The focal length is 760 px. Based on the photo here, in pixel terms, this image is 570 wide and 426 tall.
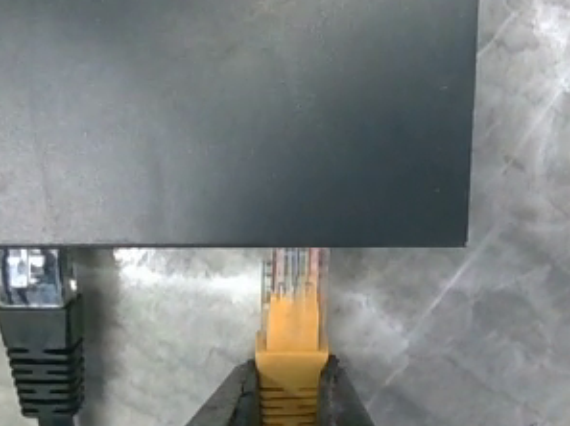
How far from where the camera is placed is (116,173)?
4.62 inches

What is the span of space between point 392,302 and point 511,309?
0.023 metres

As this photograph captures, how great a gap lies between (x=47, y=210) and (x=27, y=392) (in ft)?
0.130

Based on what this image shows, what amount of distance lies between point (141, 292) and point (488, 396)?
2.83 inches

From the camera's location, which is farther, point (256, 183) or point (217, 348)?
point (217, 348)

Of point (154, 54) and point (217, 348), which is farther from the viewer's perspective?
point (217, 348)

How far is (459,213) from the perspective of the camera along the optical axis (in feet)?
0.381

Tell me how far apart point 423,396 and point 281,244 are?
52 millimetres

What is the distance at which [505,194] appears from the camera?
0.461ft

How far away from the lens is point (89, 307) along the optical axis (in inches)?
5.87

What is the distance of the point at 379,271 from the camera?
144 mm

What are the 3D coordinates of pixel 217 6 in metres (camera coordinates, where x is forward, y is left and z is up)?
(0.113, 0.010, 0.029)

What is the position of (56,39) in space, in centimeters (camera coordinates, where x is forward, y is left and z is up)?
(11.4, 3.3, 2.5)

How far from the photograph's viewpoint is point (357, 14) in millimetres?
112

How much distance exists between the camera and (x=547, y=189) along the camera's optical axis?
140mm

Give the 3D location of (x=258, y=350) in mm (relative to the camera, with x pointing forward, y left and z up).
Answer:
(138, 5, -25)

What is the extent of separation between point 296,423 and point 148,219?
0.050 metres

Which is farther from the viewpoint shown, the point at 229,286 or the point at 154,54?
the point at 229,286

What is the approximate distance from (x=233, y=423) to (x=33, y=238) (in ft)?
0.140

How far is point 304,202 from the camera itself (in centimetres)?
11.7

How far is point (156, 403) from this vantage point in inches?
5.98
